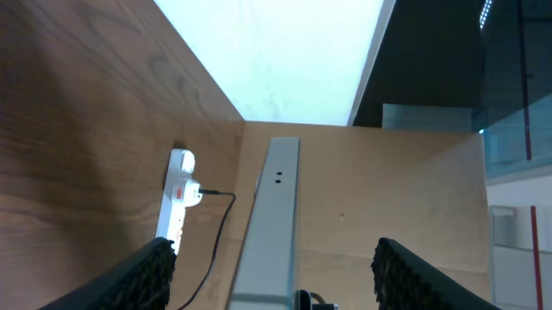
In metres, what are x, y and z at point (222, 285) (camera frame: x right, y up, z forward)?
(-0.176, -0.416, 0.892)

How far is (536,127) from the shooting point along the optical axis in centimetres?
238.3

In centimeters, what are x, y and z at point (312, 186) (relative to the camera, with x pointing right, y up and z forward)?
(11.1, -9.9, 89.5)

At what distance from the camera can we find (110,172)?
39.1cm

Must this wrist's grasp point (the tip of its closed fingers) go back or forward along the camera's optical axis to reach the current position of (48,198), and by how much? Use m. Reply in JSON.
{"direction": "forward", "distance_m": 0.206}

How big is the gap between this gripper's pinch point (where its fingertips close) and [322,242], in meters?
0.798

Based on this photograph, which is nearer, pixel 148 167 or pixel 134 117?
pixel 134 117

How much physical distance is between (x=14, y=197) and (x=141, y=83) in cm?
23.5

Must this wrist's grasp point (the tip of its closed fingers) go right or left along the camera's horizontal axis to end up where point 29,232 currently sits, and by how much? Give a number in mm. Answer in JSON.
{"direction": "left", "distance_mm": 254}

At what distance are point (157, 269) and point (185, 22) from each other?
1.685 feet

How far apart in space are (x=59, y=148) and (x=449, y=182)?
2.997 feet

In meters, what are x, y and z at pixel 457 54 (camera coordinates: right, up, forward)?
(0.369, 0.208, 0.571)

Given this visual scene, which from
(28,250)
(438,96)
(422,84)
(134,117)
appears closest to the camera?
(28,250)

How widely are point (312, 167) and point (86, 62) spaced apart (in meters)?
0.688

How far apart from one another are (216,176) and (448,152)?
697 mm

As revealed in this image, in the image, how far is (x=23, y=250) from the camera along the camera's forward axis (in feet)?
0.921

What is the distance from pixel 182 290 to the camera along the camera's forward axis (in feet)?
2.085

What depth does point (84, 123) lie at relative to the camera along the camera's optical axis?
0.341 m

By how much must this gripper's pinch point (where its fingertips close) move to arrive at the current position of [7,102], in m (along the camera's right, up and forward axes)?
(-0.247, 0.083, 0.159)

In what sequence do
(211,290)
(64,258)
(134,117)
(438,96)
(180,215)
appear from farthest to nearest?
(211,290), (438,96), (180,215), (134,117), (64,258)

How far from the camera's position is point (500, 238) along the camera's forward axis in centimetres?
252.4

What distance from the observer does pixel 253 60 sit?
60.7 cm

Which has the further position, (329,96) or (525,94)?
(525,94)

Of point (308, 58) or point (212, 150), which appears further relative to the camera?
point (212, 150)

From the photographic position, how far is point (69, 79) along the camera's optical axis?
1.034 feet

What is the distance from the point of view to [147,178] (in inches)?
18.75

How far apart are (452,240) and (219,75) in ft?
2.556
